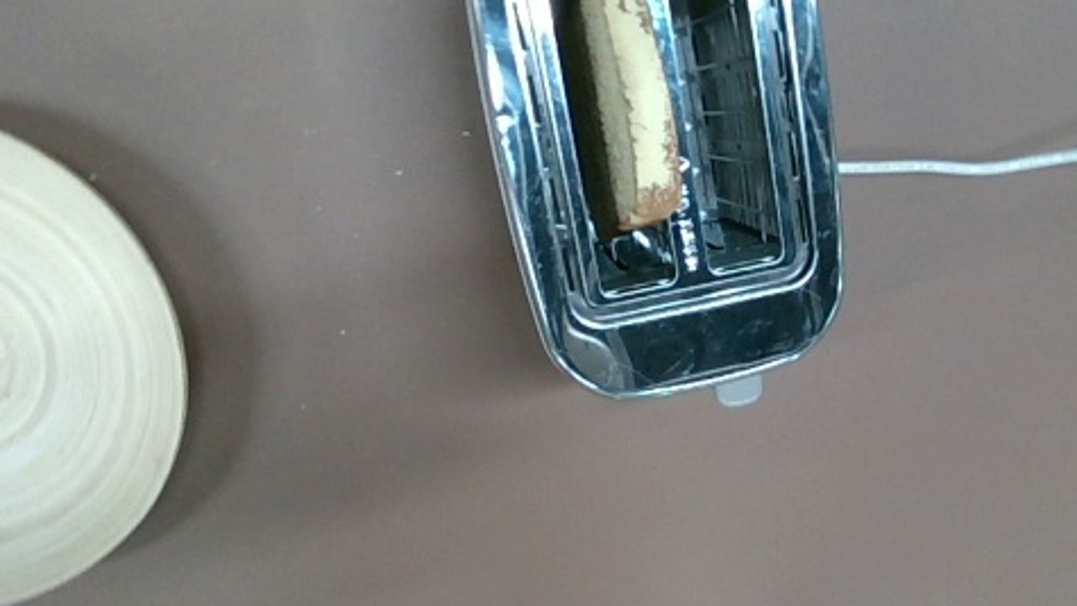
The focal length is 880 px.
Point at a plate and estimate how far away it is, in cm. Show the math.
Pixel: (39, 375)
Endpoints: (39, 153), (39, 593)
Apparent size = 593 - 153 = 440 px
Physical size ~ 27.8 cm
Depth = focal length * physical size / apparent size = 880 * 27.8 / 440 = 55.6 cm
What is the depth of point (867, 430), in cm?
63.7
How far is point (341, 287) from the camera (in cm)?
56.1
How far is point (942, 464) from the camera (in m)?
0.65
